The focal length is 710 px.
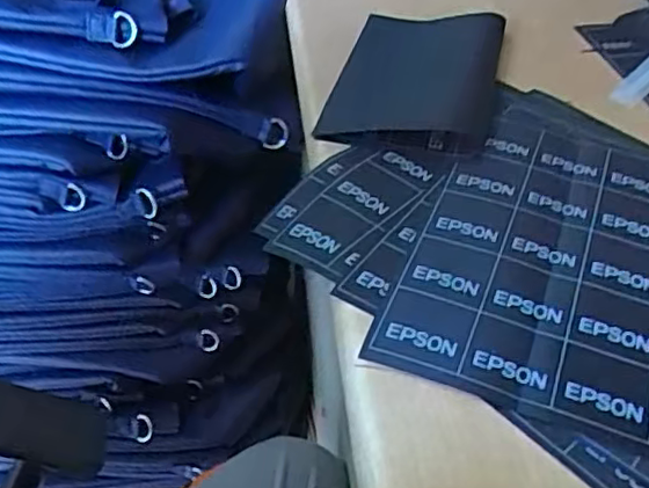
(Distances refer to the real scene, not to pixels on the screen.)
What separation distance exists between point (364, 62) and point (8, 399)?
1.101 ft

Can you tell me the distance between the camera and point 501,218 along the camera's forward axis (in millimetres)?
381

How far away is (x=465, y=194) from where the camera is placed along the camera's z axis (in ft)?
1.30

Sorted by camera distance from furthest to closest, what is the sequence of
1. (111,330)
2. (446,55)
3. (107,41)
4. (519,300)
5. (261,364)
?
(261,364) → (111,330) → (107,41) → (446,55) → (519,300)

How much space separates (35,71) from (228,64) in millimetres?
160

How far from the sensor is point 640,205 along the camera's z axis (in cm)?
39.6

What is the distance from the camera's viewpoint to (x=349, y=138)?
1.405 feet

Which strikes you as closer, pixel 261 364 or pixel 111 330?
pixel 111 330

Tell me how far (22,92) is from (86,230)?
0.12 m

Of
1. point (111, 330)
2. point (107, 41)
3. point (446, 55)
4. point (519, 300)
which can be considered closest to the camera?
point (519, 300)

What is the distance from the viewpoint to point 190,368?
0.76 m

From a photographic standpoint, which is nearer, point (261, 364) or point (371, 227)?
point (371, 227)

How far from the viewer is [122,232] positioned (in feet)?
2.06

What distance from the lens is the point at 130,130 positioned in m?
0.58

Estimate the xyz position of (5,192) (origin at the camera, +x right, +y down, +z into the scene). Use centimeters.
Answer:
(-26.6, -4.2, 59.4)

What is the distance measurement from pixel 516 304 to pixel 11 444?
0.33 m

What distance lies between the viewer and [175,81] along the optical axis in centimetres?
60.2

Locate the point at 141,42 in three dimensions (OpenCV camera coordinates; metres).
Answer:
(-0.151, -0.167, 0.595)

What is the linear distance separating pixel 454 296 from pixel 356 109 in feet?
0.53

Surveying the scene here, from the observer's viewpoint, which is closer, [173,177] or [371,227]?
[371,227]

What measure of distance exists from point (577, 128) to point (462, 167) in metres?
0.09

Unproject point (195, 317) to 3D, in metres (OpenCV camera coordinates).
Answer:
(-0.134, 0.076, 0.738)

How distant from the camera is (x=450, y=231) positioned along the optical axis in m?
0.38
